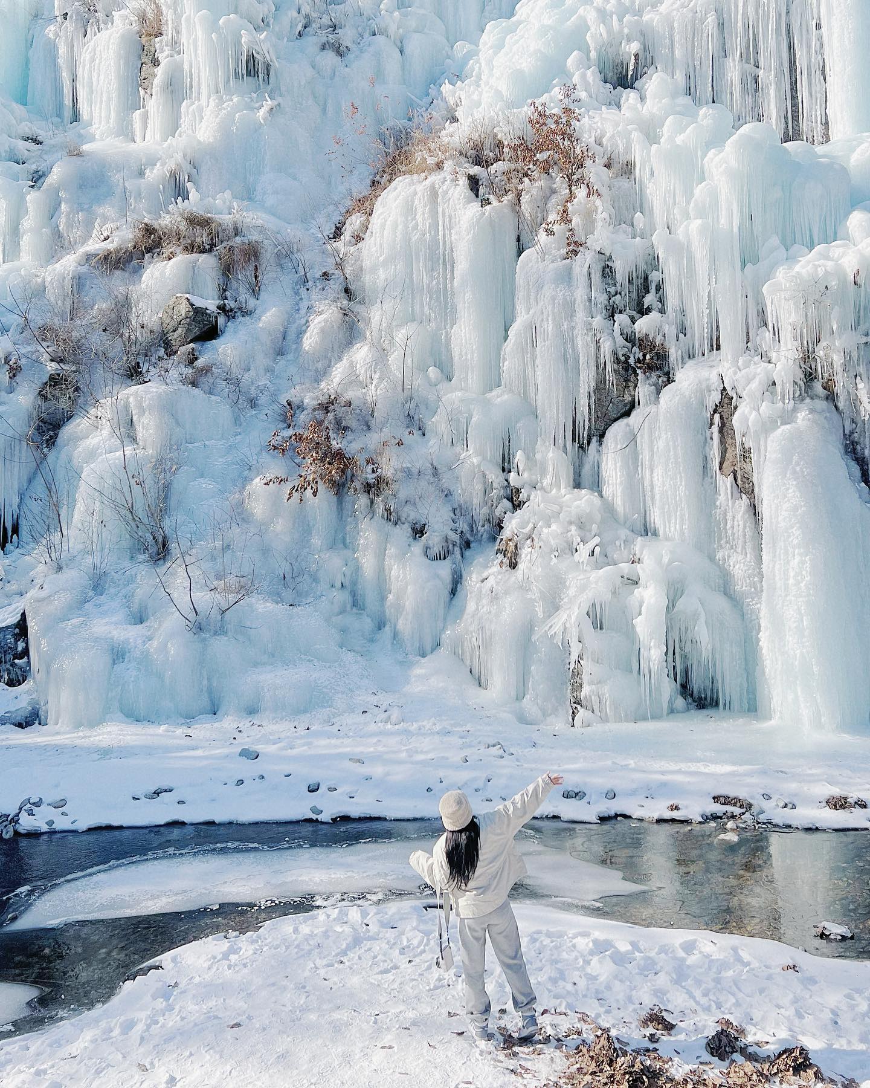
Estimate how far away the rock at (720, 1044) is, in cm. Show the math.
Edges: (709, 1054), (734, 1033)
True size ~ 15.1 cm
Size in the image = sqrt((734 - 709)**2 + (1054 - 1033)**2) = 33 px
Focal length ~ 830 px
Distance from the camera = focal length * true size / size in the image = 830 * 15.1 / 33 = 379.8 cm
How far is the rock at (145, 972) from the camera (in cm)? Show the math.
Edges: (123, 979), (161, 963)
True size ~ 26.6 cm
Size in the image = sqrt((161 - 123)**2 + (979 - 963)**2) = 41 px
Distance from the camera = focal length * true size / size in the image = 830 * 26.6 / 41 = 538.5 cm
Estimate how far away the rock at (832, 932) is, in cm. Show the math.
Edges: (814, 928), (853, 933)
True size ~ 26.1 cm
Size in the image = sqrt((853 - 814)**2 + (933 - 928)**2) = 39 px
Distance from the camera = focal length * true size / size in the image = 830 * 26.1 / 39 = 555.5 cm
